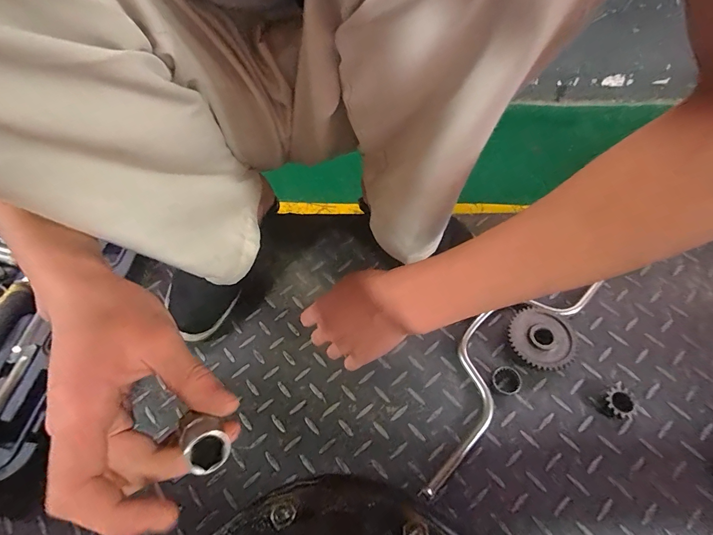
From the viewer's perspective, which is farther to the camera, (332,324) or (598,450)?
(598,450)

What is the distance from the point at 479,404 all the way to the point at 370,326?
19.2 centimetres

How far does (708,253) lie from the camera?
0.448 meters

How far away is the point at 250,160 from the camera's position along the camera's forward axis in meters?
0.416

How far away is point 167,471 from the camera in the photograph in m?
0.181

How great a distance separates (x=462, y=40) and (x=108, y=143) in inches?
7.72

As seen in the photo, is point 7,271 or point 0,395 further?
point 7,271

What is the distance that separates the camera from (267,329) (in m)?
0.463

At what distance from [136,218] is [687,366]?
56.6cm

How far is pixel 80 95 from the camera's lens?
171 mm

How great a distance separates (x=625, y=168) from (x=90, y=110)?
283 millimetres

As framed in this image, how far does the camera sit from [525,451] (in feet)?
1.215

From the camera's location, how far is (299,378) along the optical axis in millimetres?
429

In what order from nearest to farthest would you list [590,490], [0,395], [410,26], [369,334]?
[410,26]
[369,334]
[590,490]
[0,395]

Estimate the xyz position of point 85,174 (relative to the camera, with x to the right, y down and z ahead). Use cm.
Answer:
(-15.8, -5.4, 20.3)

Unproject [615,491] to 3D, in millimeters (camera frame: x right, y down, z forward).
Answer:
(259, 224, 349)

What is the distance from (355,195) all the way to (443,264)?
93.7 cm

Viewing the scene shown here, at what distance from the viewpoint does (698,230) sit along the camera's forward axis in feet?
0.568

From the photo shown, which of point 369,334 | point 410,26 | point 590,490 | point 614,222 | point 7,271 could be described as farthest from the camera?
point 7,271

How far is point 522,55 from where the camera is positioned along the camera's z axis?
149 millimetres

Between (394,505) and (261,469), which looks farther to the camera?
(261,469)

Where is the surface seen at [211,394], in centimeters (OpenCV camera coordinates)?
(-8.0, 7.0, 19.2)

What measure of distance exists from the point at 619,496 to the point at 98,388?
0.458 metres
